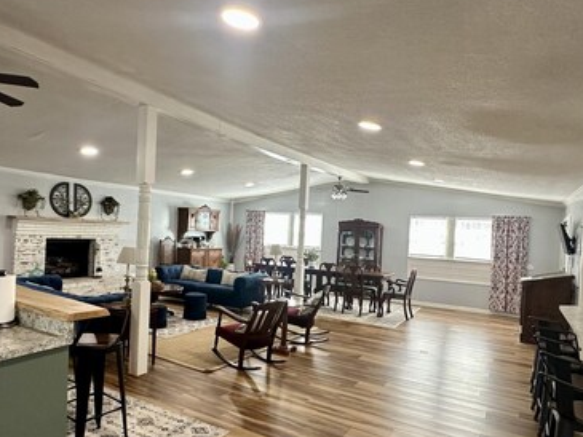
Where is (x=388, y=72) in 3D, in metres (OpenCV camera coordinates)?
(0.58, -0.87, 2.57)

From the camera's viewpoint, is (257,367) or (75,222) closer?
(257,367)

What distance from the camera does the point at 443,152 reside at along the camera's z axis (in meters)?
4.65

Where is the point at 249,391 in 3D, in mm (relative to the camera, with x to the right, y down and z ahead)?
(-413, 1688, 3944)

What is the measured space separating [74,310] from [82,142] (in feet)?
13.9

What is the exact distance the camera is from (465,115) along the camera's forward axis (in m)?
3.14

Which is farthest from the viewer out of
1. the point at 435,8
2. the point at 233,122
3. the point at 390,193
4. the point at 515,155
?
the point at 390,193

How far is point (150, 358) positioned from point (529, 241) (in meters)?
7.78

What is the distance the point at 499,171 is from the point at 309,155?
2.94m

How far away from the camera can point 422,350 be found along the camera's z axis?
5857 millimetres

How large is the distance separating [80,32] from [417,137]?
303cm

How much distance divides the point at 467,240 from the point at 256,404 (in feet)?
23.9

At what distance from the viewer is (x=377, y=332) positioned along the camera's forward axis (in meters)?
6.78

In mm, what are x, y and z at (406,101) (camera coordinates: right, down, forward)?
(813, -835, 3057)

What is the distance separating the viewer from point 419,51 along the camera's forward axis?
87.1 inches

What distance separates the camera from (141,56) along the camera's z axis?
301 cm

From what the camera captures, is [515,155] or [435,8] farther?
[515,155]

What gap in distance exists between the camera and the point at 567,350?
3456 millimetres

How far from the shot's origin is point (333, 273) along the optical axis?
8386 millimetres

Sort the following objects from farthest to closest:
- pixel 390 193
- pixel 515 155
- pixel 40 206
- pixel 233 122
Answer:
1. pixel 390 193
2. pixel 40 206
3. pixel 233 122
4. pixel 515 155

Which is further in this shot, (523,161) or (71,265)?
(71,265)

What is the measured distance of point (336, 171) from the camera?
328 inches

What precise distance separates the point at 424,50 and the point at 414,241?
324 inches
